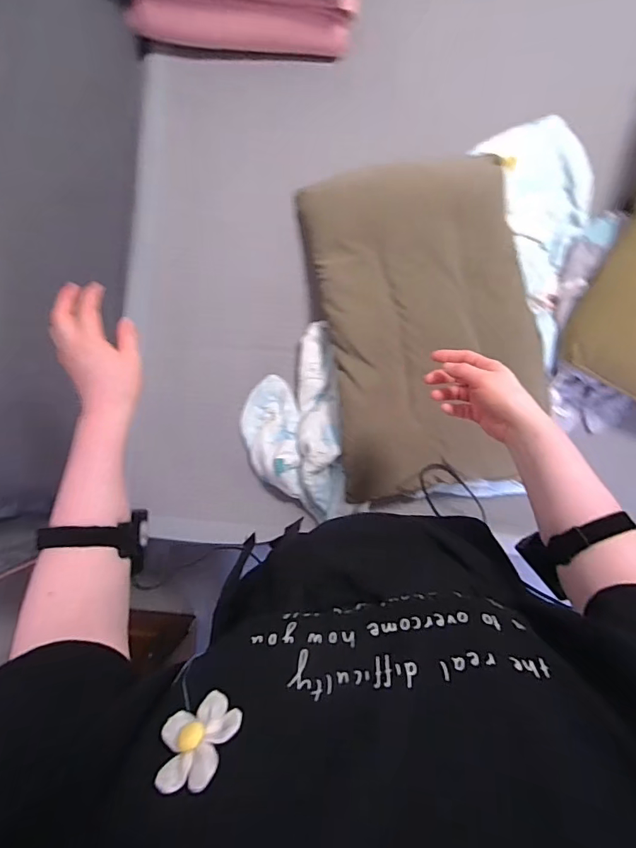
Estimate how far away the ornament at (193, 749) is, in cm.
24.5
